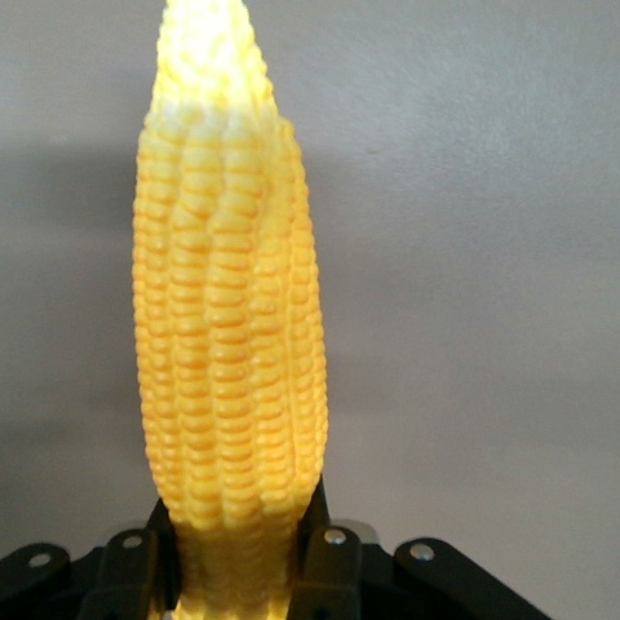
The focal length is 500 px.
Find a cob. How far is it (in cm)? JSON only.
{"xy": [226, 289], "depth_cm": 10.4}
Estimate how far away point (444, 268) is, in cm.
21.1
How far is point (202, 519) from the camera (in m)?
0.118
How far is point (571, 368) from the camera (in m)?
0.223
